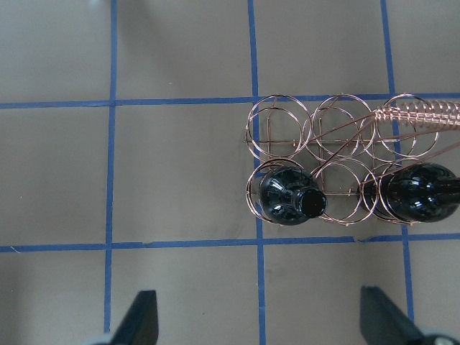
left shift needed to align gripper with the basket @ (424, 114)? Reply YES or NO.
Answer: NO.
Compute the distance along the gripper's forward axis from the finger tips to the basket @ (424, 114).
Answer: Roughly 89 millimetres.
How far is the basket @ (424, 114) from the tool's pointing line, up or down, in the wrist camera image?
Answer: 90 millimetres up.
